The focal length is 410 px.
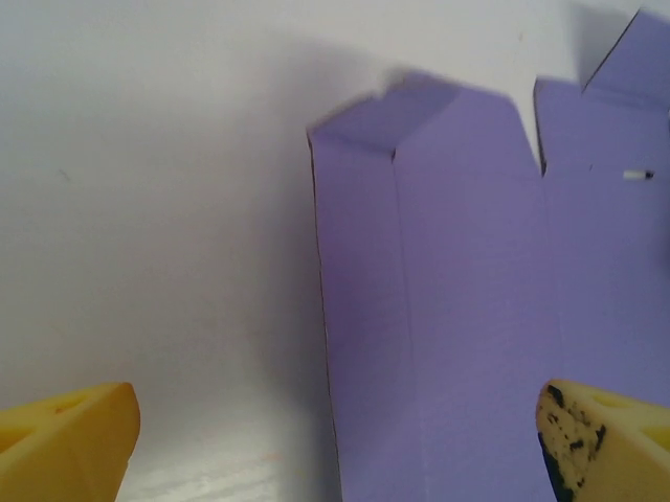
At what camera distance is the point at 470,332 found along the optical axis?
0.550ft

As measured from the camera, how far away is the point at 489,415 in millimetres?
169

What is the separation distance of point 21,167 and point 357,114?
10.2 centimetres

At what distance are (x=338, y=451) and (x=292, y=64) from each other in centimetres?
12.8

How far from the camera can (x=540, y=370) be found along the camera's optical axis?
0.188 metres

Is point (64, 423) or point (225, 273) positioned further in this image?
point (225, 273)

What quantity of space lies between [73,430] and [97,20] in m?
0.102

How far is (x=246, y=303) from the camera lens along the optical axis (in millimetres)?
123

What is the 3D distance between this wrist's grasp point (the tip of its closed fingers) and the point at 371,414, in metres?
0.053

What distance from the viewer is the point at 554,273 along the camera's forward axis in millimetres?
199

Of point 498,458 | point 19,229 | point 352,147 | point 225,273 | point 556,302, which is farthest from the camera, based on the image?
point 556,302

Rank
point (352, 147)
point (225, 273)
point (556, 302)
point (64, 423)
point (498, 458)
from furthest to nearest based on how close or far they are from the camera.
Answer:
point (556, 302) > point (498, 458) > point (352, 147) > point (225, 273) > point (64, 423)

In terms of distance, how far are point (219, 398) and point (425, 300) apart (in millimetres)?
82

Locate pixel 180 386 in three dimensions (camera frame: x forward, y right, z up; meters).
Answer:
(0.113, -0.042, -0.037)

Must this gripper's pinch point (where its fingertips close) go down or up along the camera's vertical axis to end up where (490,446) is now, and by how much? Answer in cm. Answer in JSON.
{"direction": "down", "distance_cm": 4.6}

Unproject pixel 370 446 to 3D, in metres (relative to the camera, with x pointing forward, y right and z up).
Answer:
(0.139, 0.013, -0.066)

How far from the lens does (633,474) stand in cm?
6.4

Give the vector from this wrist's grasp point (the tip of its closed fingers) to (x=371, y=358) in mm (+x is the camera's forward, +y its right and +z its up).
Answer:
(49, 12, -3)

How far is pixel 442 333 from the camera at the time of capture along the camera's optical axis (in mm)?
160

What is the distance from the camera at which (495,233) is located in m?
0.180

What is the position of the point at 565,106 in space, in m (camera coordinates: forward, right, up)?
(0.215, 0.124, 0.077)

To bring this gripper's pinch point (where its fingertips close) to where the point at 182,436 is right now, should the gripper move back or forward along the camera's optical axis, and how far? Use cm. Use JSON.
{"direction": "forward", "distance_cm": 1.9}

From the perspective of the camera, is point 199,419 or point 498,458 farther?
point 498,458

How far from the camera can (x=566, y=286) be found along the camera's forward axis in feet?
0.668

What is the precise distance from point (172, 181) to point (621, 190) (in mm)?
246

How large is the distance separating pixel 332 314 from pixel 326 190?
4.2 centimetres

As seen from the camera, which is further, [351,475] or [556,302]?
[556,302]
